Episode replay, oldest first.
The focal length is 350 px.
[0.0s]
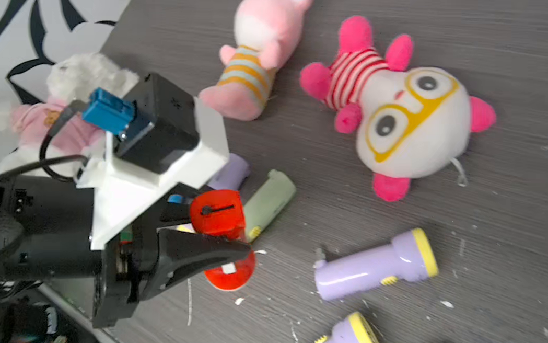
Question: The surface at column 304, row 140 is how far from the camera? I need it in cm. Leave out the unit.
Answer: 46.7

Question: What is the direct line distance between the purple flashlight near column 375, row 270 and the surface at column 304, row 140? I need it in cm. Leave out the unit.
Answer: 18.8

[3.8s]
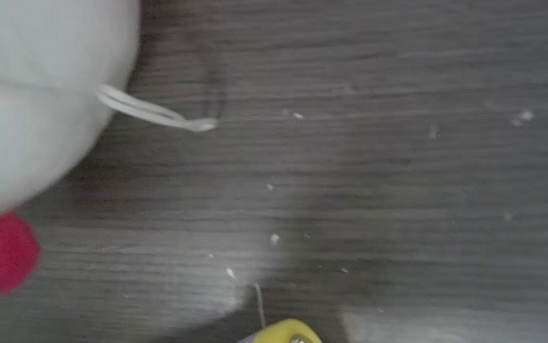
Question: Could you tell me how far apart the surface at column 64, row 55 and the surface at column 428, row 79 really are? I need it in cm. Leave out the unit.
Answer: 9.9

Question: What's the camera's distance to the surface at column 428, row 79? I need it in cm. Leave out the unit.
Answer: 10.9

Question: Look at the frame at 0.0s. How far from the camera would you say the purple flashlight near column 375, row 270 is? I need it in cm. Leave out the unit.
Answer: 34.5

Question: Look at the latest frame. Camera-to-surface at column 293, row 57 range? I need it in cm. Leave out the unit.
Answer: 11.6

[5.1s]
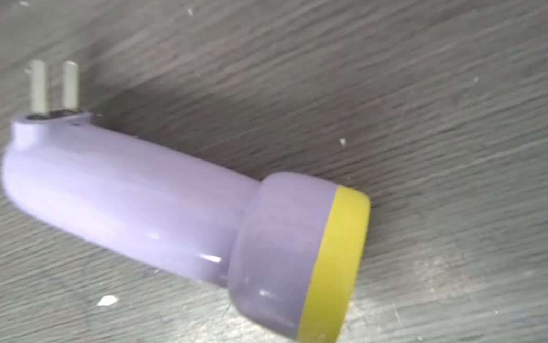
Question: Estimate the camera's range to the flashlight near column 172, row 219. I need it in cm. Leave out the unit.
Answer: 10.5

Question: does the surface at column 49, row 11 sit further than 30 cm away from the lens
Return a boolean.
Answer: false

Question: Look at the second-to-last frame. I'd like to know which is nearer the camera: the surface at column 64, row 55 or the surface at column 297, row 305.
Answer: surface at column 64, row 55

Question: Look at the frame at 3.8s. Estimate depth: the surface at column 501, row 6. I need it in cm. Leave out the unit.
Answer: 10.3

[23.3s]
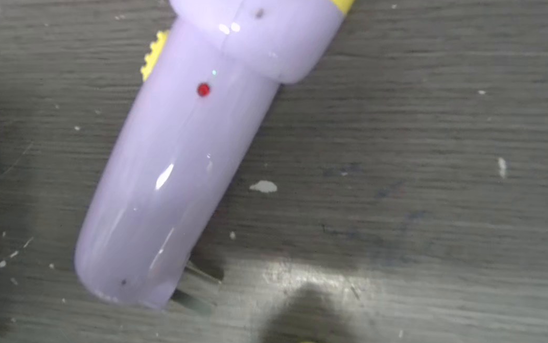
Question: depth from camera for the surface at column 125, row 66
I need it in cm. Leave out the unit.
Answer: 12.9

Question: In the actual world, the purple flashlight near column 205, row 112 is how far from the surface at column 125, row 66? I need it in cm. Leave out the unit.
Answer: 5.2

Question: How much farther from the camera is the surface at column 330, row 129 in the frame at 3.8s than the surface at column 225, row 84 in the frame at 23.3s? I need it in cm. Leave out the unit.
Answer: 2.2

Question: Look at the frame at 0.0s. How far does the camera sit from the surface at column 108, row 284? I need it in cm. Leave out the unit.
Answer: 18.0

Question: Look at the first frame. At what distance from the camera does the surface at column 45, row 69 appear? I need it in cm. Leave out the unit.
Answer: 69.5

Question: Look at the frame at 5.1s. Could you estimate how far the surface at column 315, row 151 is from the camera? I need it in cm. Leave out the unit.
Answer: 12.6

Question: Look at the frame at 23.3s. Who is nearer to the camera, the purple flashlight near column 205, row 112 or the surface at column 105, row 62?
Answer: purple flashlight near column 205, row 112

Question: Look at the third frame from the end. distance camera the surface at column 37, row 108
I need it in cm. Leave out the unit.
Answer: 7.6

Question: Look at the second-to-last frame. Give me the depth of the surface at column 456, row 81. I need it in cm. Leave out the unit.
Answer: 11.2

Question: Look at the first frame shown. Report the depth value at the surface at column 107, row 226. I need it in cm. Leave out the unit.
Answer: 18.2

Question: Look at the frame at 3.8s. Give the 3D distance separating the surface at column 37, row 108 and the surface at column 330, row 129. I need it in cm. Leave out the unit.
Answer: 8.1

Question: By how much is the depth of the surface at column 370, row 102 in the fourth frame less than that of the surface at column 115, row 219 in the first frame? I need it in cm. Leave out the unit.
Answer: 6.4

